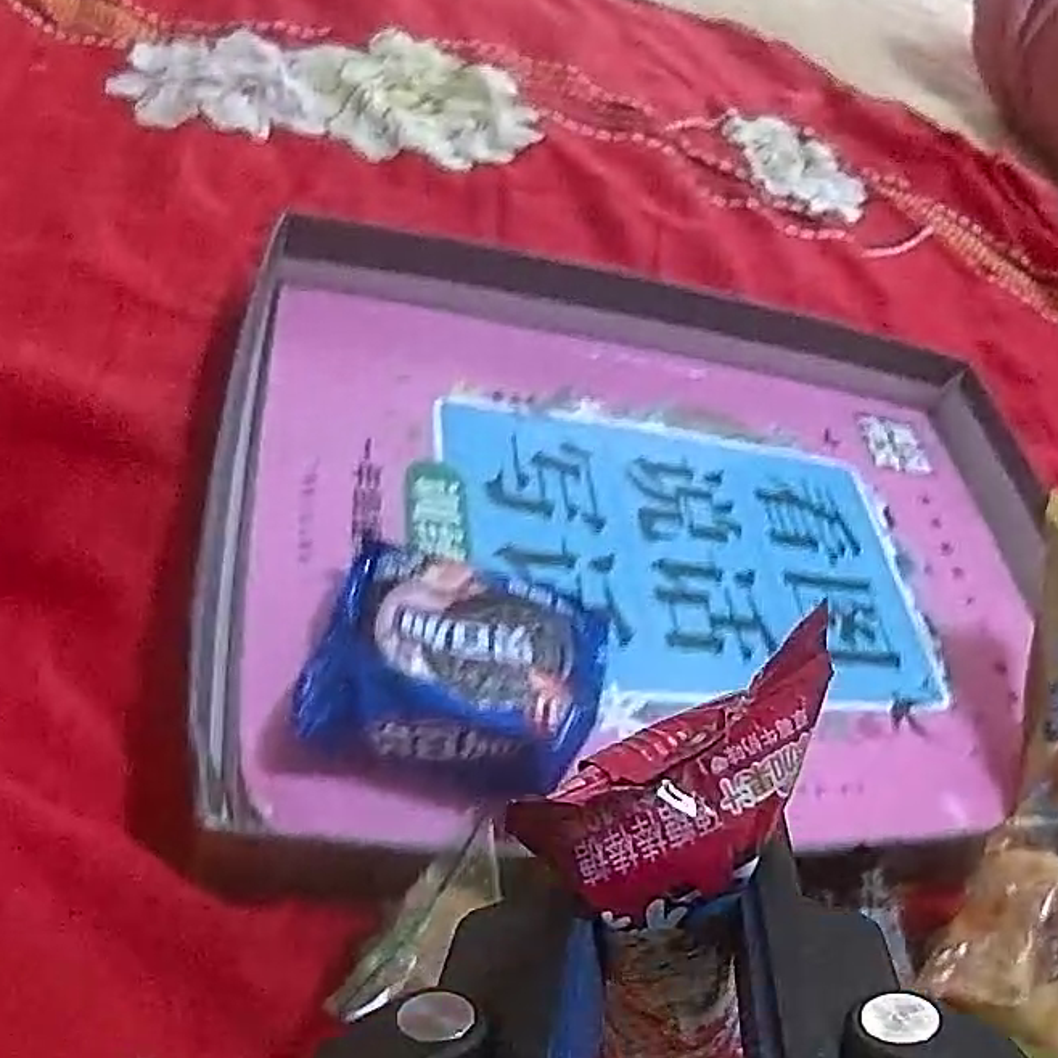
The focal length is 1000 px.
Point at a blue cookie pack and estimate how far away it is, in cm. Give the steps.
Location: (454, 669)
Edges: (318, 636), (597, 713)
Span in the image = √((597 − 318)² + (713 − 636)²) = 289 px
Actual span ≈ 7.1 cm
Distance = focal length × actual span ÷ span in the image = 1000 × 7.1 ÷ 289 = 24.6 cm
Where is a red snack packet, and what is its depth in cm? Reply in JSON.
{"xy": [668, 814], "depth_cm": 9.4}
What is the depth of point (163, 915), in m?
0.176
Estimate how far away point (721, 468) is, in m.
0.358
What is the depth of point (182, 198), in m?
0.320
